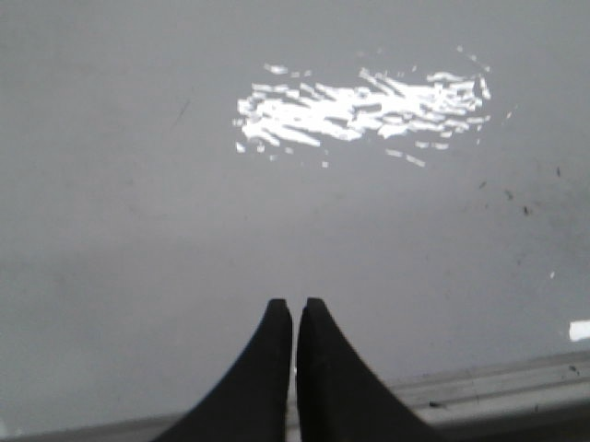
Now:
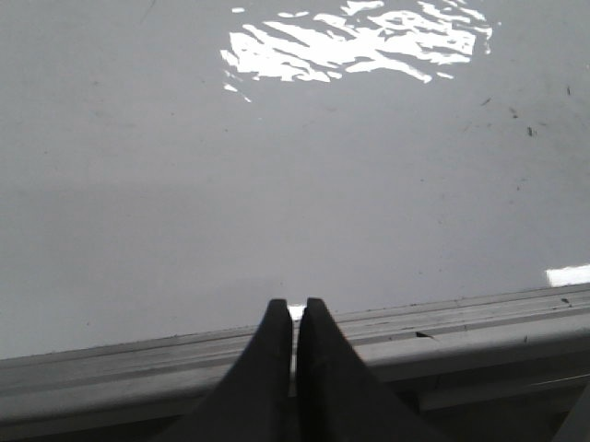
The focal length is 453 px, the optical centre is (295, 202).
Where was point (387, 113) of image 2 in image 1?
[392, 197]
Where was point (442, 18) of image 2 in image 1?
[437, 113]
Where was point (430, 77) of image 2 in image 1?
[428, 164]
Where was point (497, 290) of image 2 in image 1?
[506, 362]
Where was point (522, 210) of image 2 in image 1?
[524, 284]
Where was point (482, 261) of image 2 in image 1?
[490, 333]
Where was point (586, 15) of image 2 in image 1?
[569, 104]
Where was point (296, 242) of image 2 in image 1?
hidden
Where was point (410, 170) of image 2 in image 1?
[416, 248]
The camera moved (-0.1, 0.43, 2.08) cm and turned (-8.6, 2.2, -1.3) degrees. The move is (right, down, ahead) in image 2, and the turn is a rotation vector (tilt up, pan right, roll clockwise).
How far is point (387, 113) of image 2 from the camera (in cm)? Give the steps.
Same point in image 1: (392, 197)
Lens distortion: small
Corrected for the turn = (392, 197) rotated by (8.6, -2.2, 1.3) degrees = (376, 131)
Disparity in y = 131 − 113 = 18 px
Pixels from centre = 131 − 202 = -71 px
Depth = (focal length × move down − pixels from centre × move ahead) ÷ disparity = (453 × 0.43 − (-71) × 2.08) ÷ 18 = (194.79 − (-147.68)) ÷ 18 = 342.47 ÷ 18 = 19.0 cm
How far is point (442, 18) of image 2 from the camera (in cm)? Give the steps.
Same point in image 1: (437, 113)
Lens distortion: small
Corrected for the turn = (437, 113) rotated by (8.6, -2.2, 1.3) degrees = (426, 44)
Disparity in y = 44 − 18 = 26 px
Pixels from centre = 44 − 202 = -158 px
Depth = (focal length × move down − pixels from centre × move ahead) ÷ disparity = (453 × 0.43 − (-158) × 2.08) ÷ 26 = (194.79 − (-328.64)) ÷ 26 = 523.43 ÷ 26 = 20.1 cm
